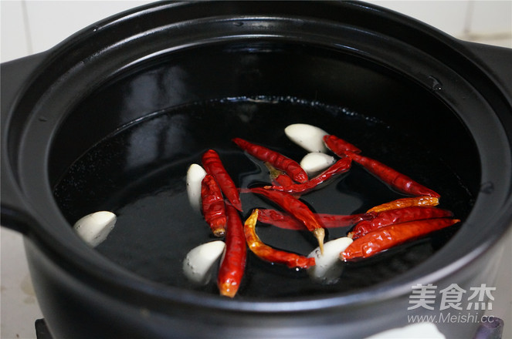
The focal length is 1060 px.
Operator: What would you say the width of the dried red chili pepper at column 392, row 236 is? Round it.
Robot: roughly 1 centimeter
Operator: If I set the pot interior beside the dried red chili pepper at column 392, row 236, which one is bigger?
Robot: the pot interior
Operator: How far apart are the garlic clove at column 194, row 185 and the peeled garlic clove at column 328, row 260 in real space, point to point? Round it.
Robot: roughly 8 centimeters
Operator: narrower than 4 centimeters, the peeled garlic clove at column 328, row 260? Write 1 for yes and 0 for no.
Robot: 1
